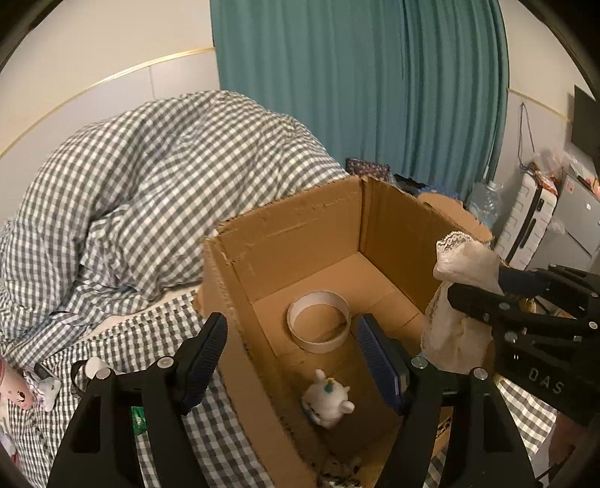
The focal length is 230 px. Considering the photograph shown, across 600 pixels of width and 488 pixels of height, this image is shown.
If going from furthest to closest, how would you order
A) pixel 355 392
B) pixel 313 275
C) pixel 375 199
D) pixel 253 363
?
pixel 313 275 > pixel 375 199 > pixel 355 392 > pixel 253 363

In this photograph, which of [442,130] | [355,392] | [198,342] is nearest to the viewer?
[198,342]

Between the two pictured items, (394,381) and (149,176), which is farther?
(149,176)

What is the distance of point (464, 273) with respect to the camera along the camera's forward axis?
4.52 inches

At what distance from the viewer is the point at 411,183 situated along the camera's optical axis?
1.920 metres

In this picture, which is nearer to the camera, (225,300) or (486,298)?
(486,298)

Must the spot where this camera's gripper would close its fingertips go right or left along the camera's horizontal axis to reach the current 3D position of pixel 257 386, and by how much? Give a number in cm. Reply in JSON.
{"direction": "left", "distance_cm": 2.3}

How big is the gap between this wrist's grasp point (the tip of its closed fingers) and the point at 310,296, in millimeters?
198

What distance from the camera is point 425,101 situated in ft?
4.528

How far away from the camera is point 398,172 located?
6.540ft

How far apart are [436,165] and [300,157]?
1.897 metres

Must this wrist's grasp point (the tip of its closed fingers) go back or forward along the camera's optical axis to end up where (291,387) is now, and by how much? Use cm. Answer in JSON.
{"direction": "forward", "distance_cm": 12.1}

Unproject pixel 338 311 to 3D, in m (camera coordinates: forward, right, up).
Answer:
(0.321, 0.067, -0.077)

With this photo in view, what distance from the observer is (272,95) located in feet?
3.612

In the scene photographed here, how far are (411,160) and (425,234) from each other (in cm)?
208.5

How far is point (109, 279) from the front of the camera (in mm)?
307

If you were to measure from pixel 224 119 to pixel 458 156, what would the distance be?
1.940 meters

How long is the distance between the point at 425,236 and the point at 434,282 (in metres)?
0.062

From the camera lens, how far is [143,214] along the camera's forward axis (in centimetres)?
29.3

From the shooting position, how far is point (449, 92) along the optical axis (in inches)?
45.49

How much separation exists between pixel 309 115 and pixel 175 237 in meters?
1.384

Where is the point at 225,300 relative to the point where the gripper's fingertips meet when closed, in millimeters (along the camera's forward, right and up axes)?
(55, -55, -1)

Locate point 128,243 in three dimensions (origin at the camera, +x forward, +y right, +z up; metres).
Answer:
(0.287, -0.246, 0.021)

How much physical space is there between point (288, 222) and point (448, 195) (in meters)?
1.675

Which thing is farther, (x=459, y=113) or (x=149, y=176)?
(x=459, y=113)

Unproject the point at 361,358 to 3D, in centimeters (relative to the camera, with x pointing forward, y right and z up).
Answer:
(26.7, 9.0, -13.0)

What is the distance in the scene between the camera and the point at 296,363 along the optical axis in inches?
10.82
